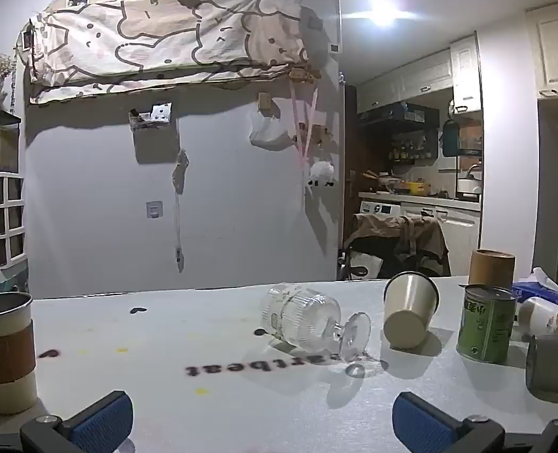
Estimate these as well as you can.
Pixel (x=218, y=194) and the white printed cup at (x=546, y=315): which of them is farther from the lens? Pixel (x=218, y=194).
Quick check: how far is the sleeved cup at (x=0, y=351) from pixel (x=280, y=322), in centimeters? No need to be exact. 31 cm.
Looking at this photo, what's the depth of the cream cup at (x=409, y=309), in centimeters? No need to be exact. 45 cm.
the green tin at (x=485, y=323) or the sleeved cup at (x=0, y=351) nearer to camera The sleeved cup.
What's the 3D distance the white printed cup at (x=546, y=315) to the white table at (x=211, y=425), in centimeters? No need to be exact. 46 cm.
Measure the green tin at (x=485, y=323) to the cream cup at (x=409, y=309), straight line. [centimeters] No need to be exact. 10 cm.
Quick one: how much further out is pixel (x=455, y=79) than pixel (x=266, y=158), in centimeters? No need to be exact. 87 cm.
